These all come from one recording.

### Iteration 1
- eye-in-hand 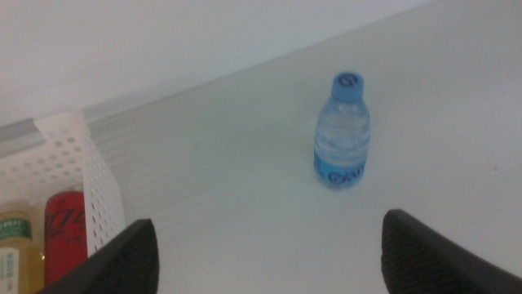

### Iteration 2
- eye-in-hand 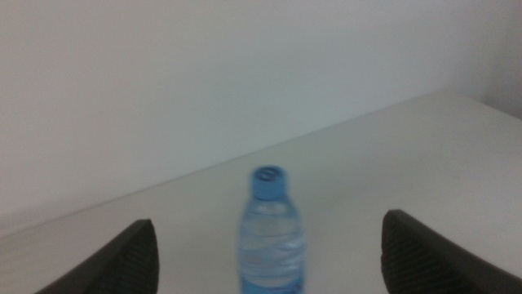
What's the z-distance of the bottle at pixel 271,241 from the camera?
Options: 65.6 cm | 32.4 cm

32.4 cm

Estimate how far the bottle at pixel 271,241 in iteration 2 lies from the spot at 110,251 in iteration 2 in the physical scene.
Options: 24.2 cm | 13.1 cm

24.2 cm

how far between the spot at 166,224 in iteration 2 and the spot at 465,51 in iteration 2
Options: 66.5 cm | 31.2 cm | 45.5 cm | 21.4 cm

66.5 cm

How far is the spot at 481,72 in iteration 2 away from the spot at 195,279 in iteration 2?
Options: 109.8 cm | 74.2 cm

74.2 cm

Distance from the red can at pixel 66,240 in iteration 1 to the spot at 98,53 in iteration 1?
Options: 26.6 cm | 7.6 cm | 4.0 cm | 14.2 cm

26.6 cm

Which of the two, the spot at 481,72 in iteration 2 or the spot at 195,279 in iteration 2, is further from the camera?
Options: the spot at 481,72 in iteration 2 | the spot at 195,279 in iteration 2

the spot at 481,72 in iteration 2

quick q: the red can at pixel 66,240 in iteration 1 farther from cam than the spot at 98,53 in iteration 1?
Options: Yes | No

No

